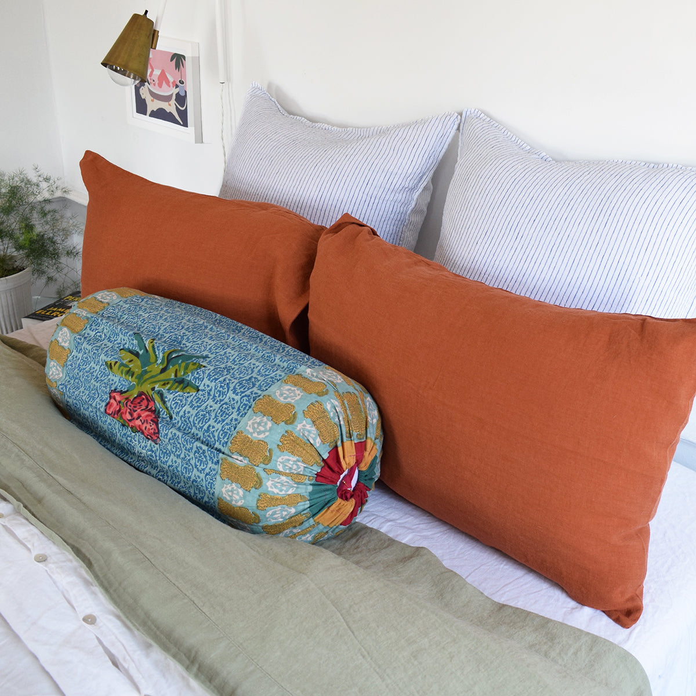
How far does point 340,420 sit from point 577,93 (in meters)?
0.69

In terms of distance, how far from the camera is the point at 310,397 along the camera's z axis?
29.4 inches

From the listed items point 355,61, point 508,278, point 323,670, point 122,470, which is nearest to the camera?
point 323,670

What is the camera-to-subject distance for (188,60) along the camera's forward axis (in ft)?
5.82

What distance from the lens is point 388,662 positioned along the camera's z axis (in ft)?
1.89

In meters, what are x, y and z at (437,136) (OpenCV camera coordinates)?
(0.16, -0.38, 1.15)

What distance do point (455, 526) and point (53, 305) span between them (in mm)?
1468

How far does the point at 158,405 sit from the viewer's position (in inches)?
31.3

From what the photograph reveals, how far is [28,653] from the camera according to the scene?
58 centimetres

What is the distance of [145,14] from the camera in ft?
4.82

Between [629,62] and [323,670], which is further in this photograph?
[629,62]

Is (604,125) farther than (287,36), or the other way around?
(287,36)

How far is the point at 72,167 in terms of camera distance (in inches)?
98.0

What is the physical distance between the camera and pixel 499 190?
39.4 inches

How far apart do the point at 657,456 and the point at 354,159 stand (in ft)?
2.51

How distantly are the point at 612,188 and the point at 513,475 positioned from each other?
454mm

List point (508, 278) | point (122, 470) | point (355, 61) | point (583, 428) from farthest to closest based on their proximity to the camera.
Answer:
1. point (355, 61)
2. point (508, 278)
3. point (122, 470)
4. point (583, 428)

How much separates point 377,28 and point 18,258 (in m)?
1.56

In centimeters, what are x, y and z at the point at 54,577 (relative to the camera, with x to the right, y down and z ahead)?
(-30, 23, 66)

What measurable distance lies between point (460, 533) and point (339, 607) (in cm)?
28

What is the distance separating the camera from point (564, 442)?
68cm

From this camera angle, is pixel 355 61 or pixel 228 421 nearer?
pixel 228 421

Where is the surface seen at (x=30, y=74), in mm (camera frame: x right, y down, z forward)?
(-1152, -992, 2336)
